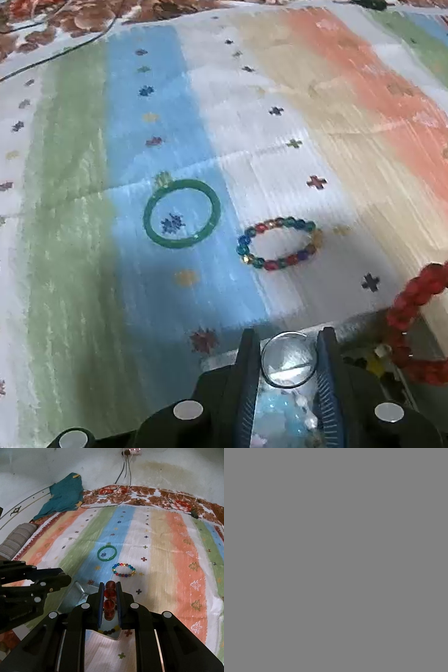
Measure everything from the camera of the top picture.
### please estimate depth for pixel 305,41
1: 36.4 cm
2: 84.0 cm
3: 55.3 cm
3: 55.3 cm

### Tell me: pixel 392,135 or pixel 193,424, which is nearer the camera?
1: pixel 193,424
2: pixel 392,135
1: pixel 193,424

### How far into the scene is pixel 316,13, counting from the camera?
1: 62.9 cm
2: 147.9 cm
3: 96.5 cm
1: 62.9 cm

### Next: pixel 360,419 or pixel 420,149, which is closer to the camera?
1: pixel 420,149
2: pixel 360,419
2: pixel 360,419

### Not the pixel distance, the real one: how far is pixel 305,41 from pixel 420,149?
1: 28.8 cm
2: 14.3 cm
1: 28.8 cm

